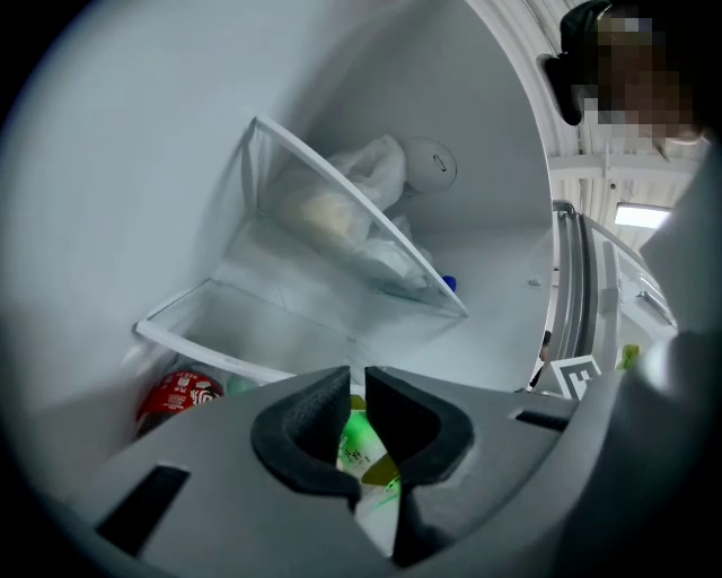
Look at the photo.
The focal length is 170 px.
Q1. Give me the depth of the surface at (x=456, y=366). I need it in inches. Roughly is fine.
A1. About 11 in.

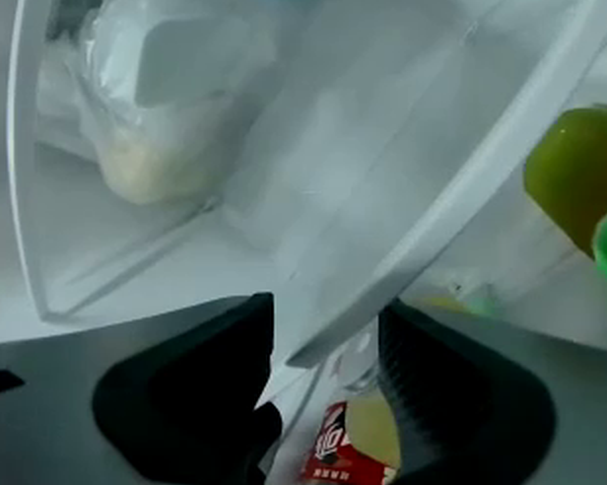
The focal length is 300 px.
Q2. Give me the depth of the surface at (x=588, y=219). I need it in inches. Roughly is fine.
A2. About 6 in.

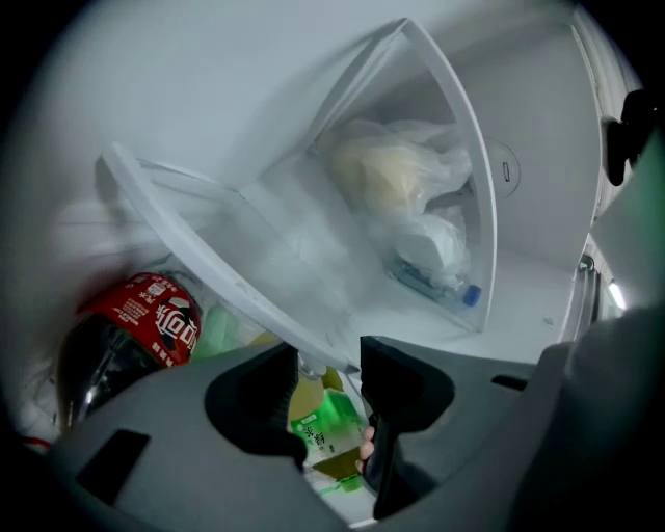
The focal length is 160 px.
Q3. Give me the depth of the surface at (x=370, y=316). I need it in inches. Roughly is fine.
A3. About 16 in.

